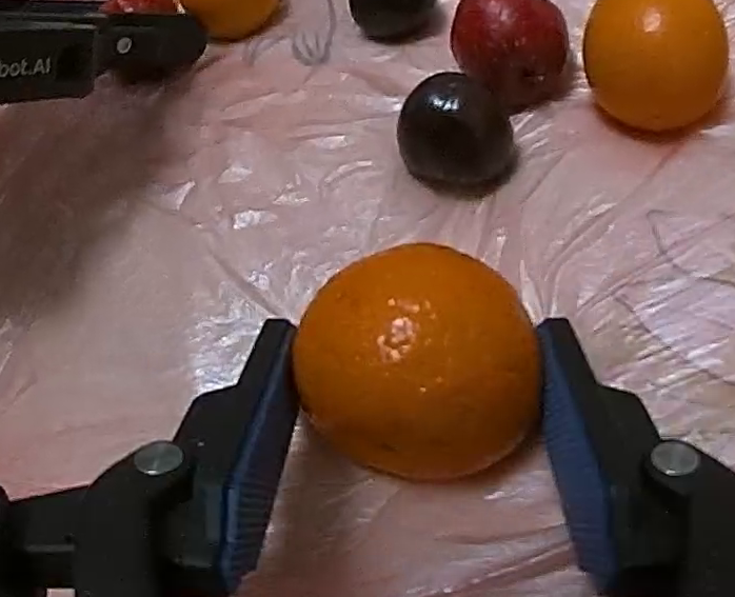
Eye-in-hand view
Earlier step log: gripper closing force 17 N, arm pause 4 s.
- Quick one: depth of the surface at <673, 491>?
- 7.0 centimetres
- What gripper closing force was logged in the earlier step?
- The logged gripper closing force was 17 N.
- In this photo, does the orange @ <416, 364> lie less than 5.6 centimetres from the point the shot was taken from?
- Nope
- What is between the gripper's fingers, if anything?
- An orange fruit
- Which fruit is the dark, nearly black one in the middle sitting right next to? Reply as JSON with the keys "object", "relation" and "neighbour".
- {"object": "dark round fruit", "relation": "next to", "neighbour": "red fruit"}
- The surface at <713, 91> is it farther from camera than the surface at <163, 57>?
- Nope
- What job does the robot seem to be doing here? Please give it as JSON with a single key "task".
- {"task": "picking up fruit from a plastic-covered surface"}
